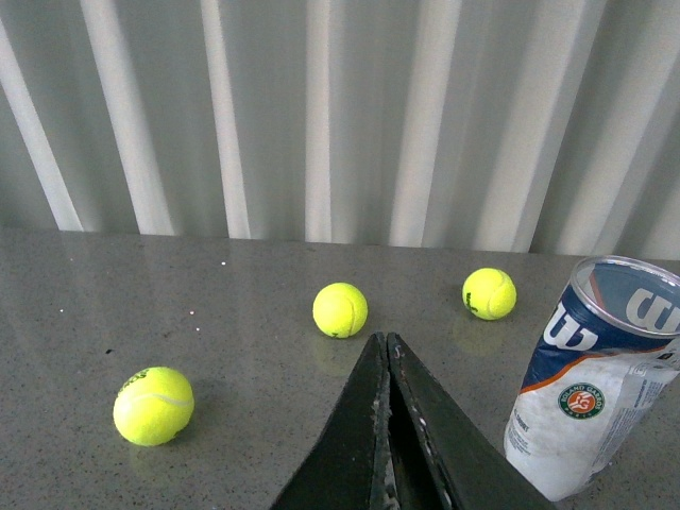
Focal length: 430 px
Question: After the wrist spins the camera half a turn around its viewing axis, where would the yellow-green ball @ column 490, row 292 be relative to the tennis ball @ column 154, row 403: left or right?
Answer: left

Question: To set a cup at the far left of the pair in the image, next to which object should it go, the yellow-green ball @ column 490, row 292 or the tennis ball @ column 154, row 403?
Answer: the tennis ball

Question: If pixel size alone were used to judge real size, would that method underestimate or overestimate the yellow-green ball @ column 490, row 292 relative to the tennis ball @ column 154, row 403?
Answer: underestimate

